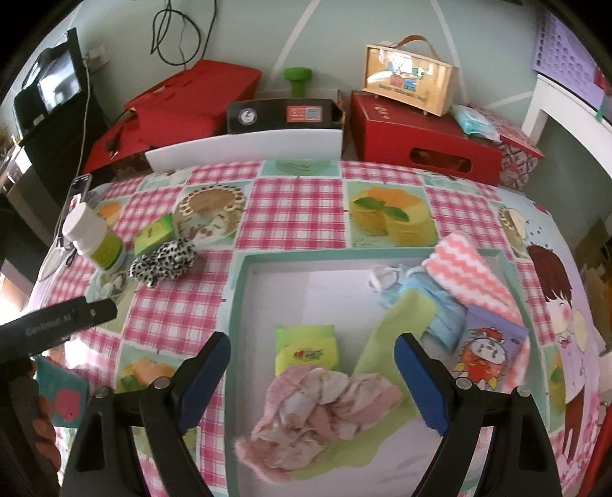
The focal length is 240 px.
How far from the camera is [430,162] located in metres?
0.394

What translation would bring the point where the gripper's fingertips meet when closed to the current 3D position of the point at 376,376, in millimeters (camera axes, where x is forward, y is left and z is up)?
(4, -40, -31)

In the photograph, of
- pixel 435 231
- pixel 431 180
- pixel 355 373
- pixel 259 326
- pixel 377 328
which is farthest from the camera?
pixel 431 180

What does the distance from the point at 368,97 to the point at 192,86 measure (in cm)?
41.5

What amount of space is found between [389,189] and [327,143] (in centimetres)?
14.4

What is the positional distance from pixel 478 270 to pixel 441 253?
0.141ft

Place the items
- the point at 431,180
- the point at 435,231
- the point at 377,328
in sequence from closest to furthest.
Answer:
the point at 377,328 < the point at 435,231 < the point at 431,180

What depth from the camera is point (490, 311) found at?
0.525ft

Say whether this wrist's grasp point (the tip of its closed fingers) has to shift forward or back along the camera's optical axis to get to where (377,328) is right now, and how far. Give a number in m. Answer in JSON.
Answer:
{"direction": "forward", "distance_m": 0.047}

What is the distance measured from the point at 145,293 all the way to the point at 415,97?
0.617 meters

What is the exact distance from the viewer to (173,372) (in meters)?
0.184

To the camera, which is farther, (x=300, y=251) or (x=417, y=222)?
(x=417, y=222)

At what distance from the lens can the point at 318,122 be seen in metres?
0.349

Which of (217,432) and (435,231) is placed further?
(435,231)

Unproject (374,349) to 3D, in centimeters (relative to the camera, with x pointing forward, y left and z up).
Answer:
(16.4, -4.8, -6.0)

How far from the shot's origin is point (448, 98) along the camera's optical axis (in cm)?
35.2

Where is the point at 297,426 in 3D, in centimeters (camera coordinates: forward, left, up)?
(10.8, 0.7, -8.7)

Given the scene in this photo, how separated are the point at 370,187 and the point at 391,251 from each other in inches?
5.12

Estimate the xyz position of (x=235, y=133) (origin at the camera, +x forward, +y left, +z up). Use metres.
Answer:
(0.353, 0.133, 0.240)

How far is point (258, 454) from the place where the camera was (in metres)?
0.099

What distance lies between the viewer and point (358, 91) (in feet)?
1.569

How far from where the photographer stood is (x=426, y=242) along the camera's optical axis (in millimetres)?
259

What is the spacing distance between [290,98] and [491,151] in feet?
1.432

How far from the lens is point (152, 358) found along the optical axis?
0.624 feet

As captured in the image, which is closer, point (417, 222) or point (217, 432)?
point (217, 432)

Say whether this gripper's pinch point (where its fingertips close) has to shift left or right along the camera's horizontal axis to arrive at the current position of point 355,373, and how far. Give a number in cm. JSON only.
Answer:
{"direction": "right", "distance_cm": 3.1}

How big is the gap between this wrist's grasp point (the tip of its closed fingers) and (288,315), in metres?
0.088
